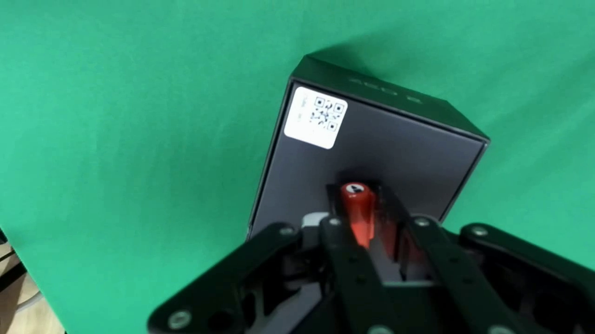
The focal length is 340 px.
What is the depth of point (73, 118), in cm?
26.1
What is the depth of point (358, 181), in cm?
17.7
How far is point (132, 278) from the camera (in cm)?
32.9
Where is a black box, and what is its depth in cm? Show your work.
Position in the image: (377, 131)
Edge pixels: (270, 144), (455, 198)
Span in the image = √((455 − 270)² + (198 − 144)²) = 193 px
Real span ≈ 9.9 cm
Depth = focal length × real span ÷ span in the image = 340 × 9.9 ÷ 193 = 17.4 cm
